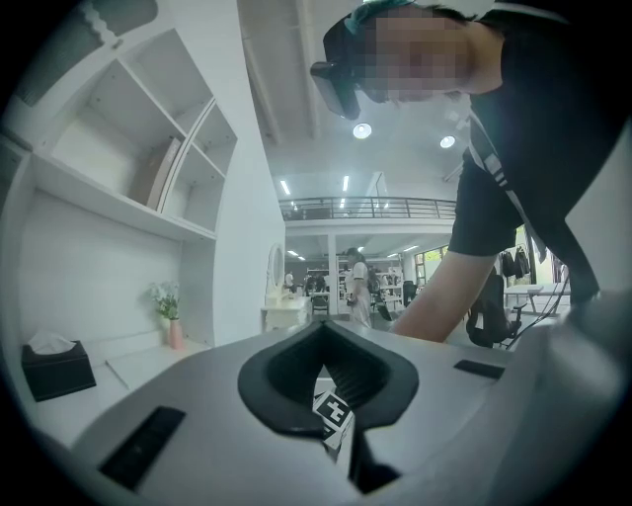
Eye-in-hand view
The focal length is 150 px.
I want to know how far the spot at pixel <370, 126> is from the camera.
3.84 meters
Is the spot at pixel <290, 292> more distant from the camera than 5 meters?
no
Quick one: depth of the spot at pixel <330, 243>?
4.78 meters
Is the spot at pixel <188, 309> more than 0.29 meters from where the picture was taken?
yes
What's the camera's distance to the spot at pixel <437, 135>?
3.56 meters
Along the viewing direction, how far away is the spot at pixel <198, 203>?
0.64 meters
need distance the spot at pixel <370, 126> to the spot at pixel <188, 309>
5.87 meters
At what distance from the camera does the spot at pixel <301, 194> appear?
5.57 meters
